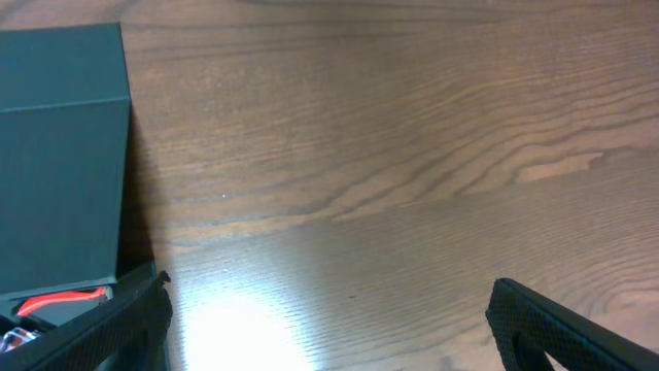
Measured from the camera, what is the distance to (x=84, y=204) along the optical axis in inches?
11.32

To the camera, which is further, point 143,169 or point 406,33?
point 406,33

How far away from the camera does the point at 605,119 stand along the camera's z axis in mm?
413

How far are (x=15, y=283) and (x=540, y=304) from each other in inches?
13.68

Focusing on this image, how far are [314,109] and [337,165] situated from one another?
0.215ft

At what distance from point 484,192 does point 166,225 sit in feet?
1.172

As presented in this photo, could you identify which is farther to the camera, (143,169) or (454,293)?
(454,293)

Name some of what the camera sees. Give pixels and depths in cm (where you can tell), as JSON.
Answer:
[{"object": "red handle", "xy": [59, 298]}, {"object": "container", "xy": [62, 155], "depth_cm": 30.9}]

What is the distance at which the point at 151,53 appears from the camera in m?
0.342

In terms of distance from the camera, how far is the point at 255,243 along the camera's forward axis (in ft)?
1.175

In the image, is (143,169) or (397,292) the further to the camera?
(397,292)

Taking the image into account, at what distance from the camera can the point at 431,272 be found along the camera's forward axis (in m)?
0.385

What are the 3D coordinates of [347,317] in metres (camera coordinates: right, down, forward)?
(0.024, 0.149, 0.372)

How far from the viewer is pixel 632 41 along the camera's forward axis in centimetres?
41.7

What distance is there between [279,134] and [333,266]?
156 mm

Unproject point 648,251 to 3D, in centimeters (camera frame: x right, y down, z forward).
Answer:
(41.2, 8.7, 42.4)

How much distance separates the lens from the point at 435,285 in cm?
38.5

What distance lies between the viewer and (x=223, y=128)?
0.353 m
